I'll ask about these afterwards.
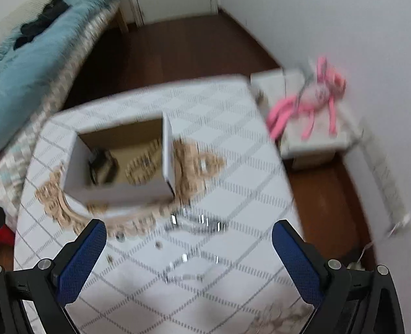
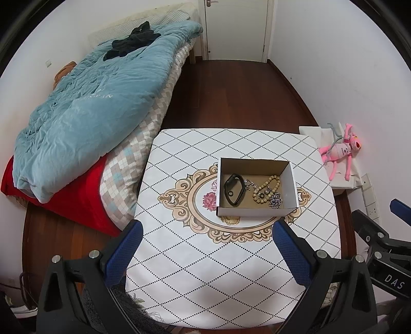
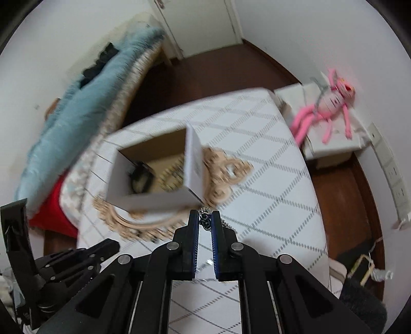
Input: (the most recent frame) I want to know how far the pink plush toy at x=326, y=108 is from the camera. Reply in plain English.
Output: The camera is 0.484m from the pink plush toy at x=326, y=108.
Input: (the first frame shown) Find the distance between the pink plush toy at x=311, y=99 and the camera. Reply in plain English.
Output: It's roughly 0.675m from the lens.
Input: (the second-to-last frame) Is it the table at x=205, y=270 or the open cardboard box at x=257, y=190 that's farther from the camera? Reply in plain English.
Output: I think the open cardboard box.
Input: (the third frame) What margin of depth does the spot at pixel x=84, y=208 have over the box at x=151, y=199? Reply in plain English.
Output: Estimated 0.118m.
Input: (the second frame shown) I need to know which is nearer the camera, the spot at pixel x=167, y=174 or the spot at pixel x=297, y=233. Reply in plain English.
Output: It looks like the spot at pixel x=297, y=233 is nearer.
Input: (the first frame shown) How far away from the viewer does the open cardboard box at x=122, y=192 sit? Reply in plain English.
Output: Roughly 0.274m from the viewpoint.
